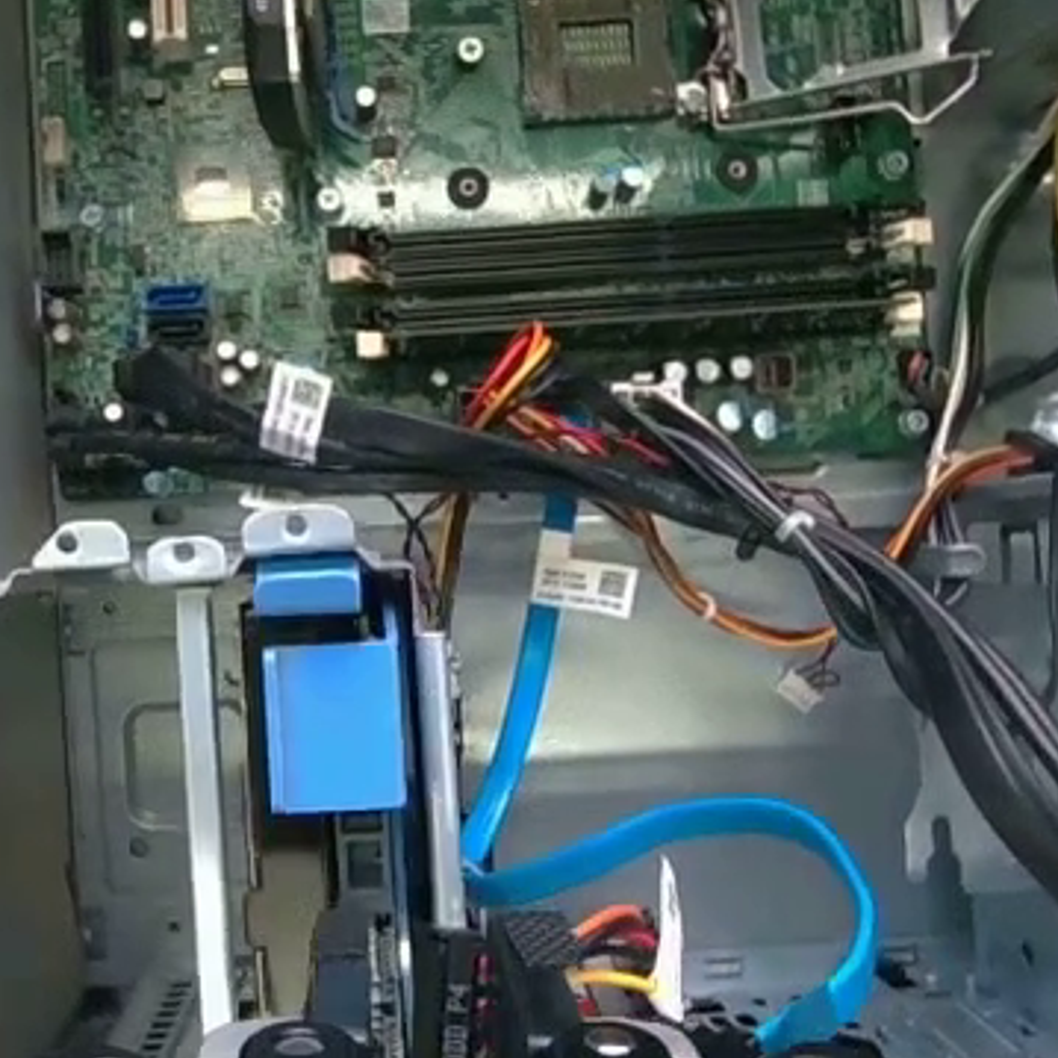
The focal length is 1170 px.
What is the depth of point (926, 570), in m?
0.299
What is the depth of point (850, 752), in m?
0.335
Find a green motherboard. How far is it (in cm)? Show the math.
Pixel: (505, 163)
Opposite edges: (39, 129), (909, 129)
Apparent span = 909 - 39 = 870 px
True span: about 24.0 cm
Distance from the camera = focal length * true span / apparent span = 1170 * 24.0 / 870 = 32.3 cm
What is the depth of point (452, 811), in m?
0.194
